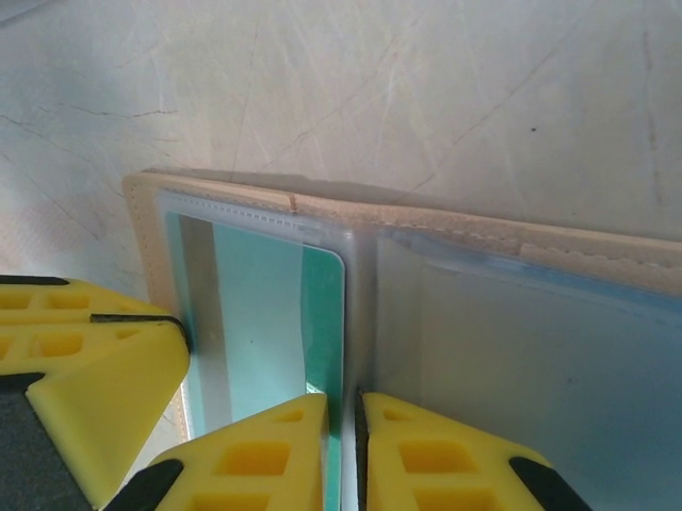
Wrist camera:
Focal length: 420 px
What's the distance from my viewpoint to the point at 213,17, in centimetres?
8.2 cm
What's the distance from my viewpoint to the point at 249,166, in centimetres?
9.2 cm
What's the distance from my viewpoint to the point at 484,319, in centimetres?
7.4 cm
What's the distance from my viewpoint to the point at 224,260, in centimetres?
10.2 cm
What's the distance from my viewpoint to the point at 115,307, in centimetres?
11.2 cm
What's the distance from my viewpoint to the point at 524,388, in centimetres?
7.4 cm
